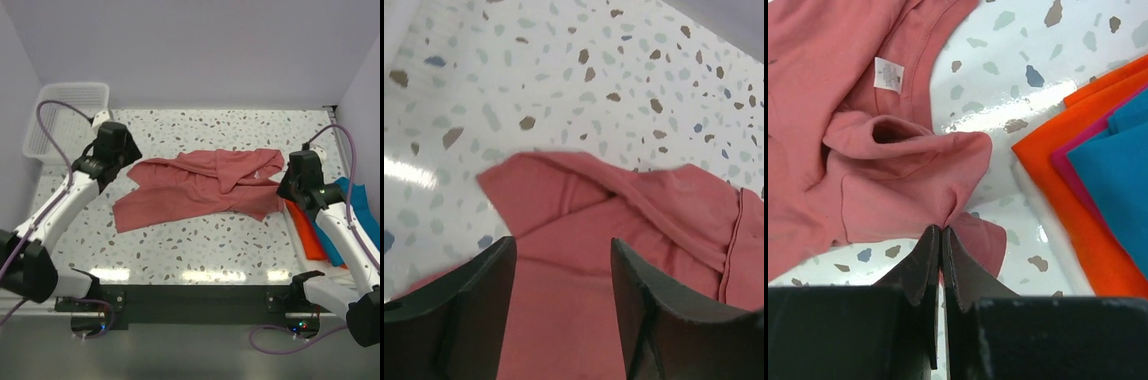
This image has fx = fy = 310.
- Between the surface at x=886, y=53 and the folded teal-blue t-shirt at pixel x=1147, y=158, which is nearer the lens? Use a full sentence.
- Of the folded teal-blue t-shirt at pixel x=1147, y=158 and the surface at x=886, y=53, the camera is closer to the folded teal-blue t-shirt at pixel x=1147, y=158.
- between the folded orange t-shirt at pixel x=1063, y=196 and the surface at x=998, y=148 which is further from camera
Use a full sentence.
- Seen from the camera, of the folded orange t-shirt at pixel x=1063, y=196 and the surface at x=998, y=148 the further one is the surface at x=998, y=148.
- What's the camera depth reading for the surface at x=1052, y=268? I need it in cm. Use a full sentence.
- From the viewpoint of this photo, the surface at x=1052, y=268 is 28.9 cm away.
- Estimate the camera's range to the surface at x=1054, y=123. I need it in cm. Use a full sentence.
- The range from the camera to the surface at x=1054, y=123 is 24.8 cm.
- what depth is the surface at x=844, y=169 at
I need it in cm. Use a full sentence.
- The range from the camera to the surface at x=844, y=169 is 25.2 cm.
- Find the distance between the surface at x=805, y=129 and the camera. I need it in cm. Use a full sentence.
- Measured from the camera, the surface at x=805, y=129 is 27.6 cm away.
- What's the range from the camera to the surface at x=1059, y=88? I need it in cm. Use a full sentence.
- From where the picture was taken, the surface at x=1059, y=88 is about 27.2 cm away.
